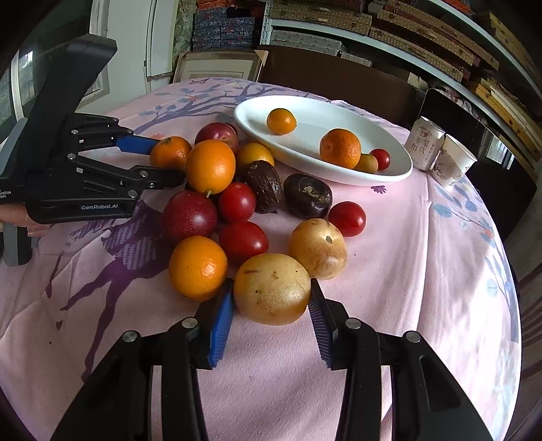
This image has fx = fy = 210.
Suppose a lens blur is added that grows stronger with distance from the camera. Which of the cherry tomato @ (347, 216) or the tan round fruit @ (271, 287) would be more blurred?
The cherry tomato.
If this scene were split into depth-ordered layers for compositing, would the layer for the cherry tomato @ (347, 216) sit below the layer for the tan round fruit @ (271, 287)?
Yes.
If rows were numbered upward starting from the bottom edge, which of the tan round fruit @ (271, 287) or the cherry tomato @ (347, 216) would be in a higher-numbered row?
The cherry tomato.
